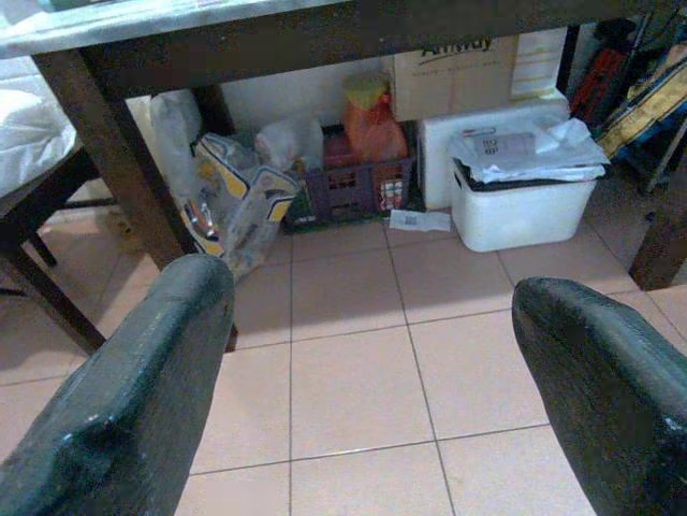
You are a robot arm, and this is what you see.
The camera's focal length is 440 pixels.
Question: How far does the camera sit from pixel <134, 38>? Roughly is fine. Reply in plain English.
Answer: 55 centimeters, roughly.

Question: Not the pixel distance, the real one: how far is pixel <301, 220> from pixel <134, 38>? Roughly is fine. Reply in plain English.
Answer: Roughly 75 centimeters in a straight line.

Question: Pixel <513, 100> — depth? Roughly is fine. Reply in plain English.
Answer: 110 centimeters or so.

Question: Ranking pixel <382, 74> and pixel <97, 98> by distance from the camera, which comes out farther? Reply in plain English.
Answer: Pixel <382, 74> is further.

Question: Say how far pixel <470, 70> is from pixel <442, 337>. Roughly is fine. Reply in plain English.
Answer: Best guess: 62 centimeters.

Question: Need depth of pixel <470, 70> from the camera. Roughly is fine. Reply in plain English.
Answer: 102 centimeters.

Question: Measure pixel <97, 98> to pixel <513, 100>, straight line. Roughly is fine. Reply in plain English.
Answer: Somewhere around 94 centimeters.

